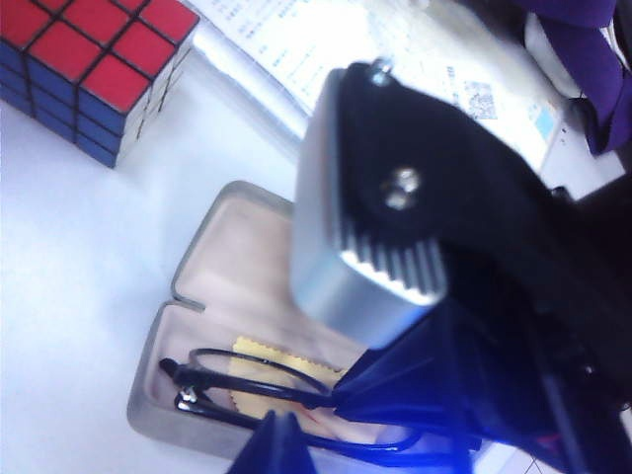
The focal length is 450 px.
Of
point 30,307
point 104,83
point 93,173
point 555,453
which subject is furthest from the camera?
point 93,173

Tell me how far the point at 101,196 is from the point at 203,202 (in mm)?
46

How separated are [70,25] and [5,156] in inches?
2.70

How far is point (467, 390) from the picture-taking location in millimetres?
122

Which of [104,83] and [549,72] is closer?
[104,83]

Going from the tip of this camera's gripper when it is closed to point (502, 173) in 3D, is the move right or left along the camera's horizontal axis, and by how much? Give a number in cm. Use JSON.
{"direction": "right", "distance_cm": 4.4}

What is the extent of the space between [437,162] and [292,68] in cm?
19.4

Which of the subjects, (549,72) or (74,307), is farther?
(549,72)

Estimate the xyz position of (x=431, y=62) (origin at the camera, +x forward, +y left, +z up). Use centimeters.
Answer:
(30.7, -7.3, 12.0)

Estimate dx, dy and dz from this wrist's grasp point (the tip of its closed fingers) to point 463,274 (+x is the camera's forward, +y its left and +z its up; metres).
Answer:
(0.042, -0.052, 0.027)

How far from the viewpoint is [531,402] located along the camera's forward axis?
115mm

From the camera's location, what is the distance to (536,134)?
35.3 cm

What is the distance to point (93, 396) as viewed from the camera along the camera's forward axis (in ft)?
0.621

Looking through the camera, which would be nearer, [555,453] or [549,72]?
[555,453]

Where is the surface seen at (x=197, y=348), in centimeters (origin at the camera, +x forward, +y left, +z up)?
(20.0, 5.6, -4.9)

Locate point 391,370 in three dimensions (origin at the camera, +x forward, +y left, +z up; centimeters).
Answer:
(15.7, -2.3, -4.6)

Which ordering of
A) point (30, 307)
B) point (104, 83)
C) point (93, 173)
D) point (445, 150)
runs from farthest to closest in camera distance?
point (93, 173)
point (30, 307)
point (104, 83)
point (445, 150)

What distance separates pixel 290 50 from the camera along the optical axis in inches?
10.13

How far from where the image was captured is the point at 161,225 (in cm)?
21.4

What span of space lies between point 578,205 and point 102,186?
0.191 meters

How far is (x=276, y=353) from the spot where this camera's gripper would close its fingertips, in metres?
0.124

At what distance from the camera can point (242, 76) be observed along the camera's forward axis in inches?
9.61

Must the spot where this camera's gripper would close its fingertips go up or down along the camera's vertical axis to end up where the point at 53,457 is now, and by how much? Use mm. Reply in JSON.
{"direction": "down", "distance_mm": 50}

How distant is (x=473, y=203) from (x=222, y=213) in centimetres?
15.7

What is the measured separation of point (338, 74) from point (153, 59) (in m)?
0.109

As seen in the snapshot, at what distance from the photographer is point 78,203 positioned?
7.87 inches

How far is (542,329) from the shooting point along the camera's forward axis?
0.122 meters
